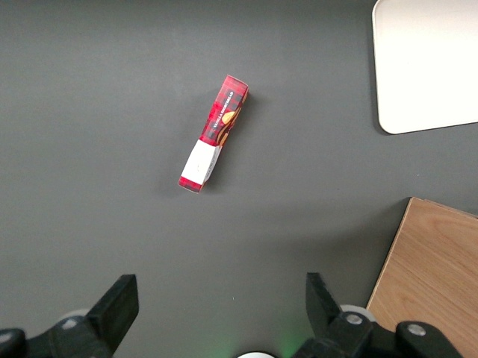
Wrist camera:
Looking through the wrist camera, the vertical separation between the gripper's forward line and the dark-red box near column 214, row 133 is eight centimetres up.
Horizontally, the dark-red box near column 214, row 133 is offset from the gripper to the left.
Projected onto the approach axis, the distance from the fingertips to the dark-red box near column 214, row 133 comes to thirty-five centimetres.
